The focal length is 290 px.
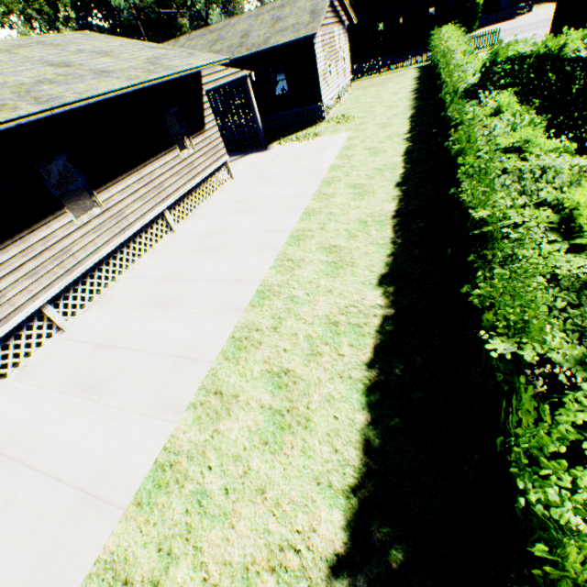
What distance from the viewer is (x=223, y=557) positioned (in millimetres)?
3479

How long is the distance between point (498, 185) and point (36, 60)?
1265 centimetres

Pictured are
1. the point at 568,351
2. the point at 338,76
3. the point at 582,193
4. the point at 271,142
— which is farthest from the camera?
the point at 338,76

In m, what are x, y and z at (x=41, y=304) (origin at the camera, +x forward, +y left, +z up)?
(7.19, 6.17, -0.26)

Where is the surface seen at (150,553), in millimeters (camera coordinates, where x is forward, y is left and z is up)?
(3674, 1785, -3255)

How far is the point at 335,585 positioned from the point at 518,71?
11261 millimetres

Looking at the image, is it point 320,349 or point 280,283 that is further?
point 280,283

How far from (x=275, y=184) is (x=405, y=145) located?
19.1 ft

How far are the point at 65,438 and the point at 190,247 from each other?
6322mm

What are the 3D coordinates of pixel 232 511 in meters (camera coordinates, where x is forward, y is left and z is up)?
(3.81, 0.79, -2.83)

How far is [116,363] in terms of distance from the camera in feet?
21.1

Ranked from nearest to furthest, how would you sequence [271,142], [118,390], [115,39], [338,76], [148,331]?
[118,390] < [148,331] < [115,39] < [271,142] < [338,76]

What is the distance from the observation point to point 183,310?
7.34 m

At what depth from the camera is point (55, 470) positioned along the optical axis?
15.9 feet

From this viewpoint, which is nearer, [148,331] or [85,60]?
[148,331]

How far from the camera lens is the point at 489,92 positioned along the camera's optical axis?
7949mm

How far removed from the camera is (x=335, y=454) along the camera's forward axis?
4039mm

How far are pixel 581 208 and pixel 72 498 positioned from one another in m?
7.68

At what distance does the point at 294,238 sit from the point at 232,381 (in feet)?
16.0

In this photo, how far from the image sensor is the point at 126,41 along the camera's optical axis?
12.1 metres

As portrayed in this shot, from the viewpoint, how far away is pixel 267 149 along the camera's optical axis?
17.6 meters

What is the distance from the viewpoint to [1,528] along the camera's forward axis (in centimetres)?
433

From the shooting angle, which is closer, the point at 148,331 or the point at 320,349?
the point at 320,349
